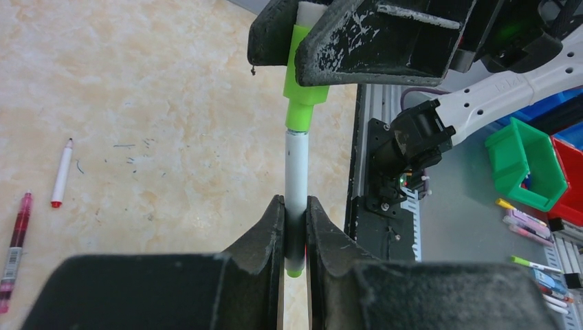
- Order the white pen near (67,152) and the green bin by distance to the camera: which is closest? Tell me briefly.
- The white pen is closest.
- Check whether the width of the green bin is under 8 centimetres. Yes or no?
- No.
